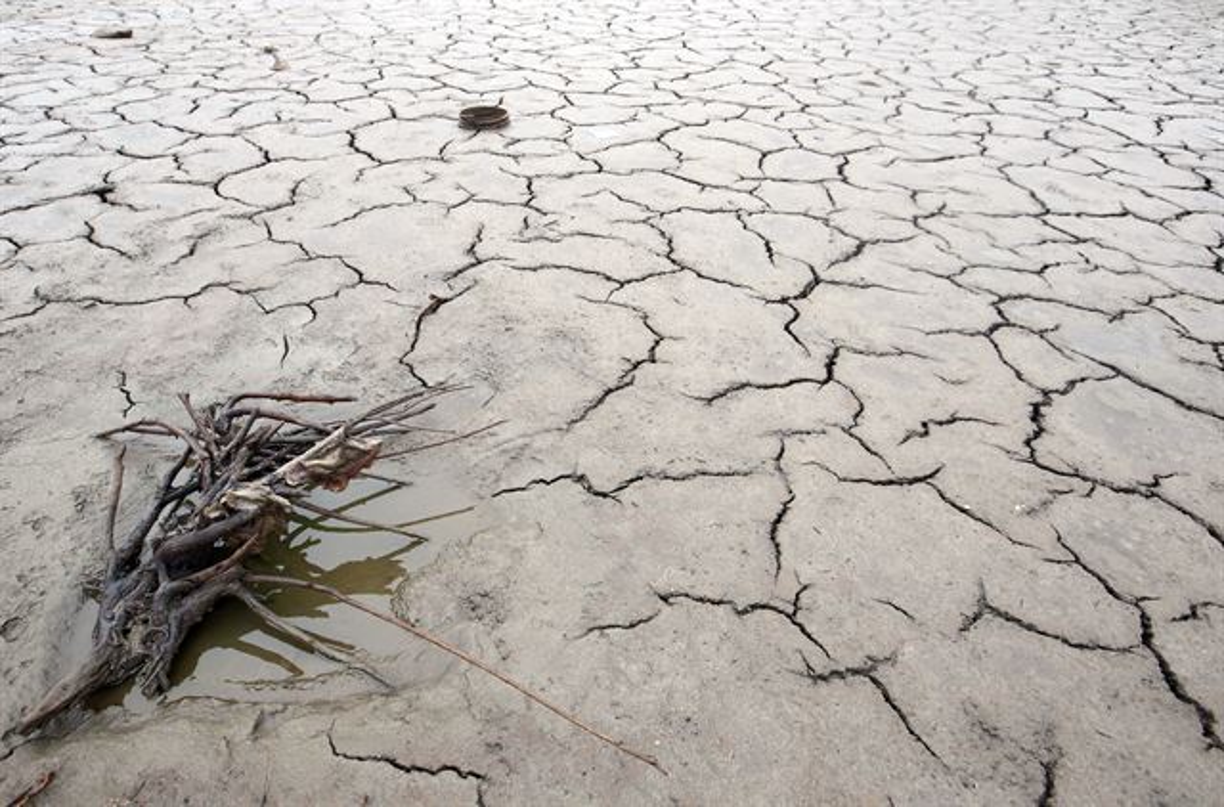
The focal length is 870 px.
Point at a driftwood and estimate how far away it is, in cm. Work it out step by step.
Pixel: (230, 532)
Endpoints: (18, 727), (448, 389)
Size in the image = √((448 − 18)² + (727 − 389)²) = 547 px
Actual size ≈ 133.0 cm
Depth = focal length × actual size ÷ size in the image = 870 × 133.0 ÷ 547 = 211.5 cm
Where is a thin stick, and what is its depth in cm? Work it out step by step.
Pixel: (458, 654)
Endpoints: (251, 574), (664, 773)
Size in the image = √((664 − 251)² + (773 − 574)²) = 458 px
Actual size ≈ 106.6 cm
Depth = focal length × actual size ÷ size in the image = 870 × 106.6 ÷ 458 = 202.5 cm
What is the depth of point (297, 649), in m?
2.033
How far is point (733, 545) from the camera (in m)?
2.284
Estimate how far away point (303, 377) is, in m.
2.821
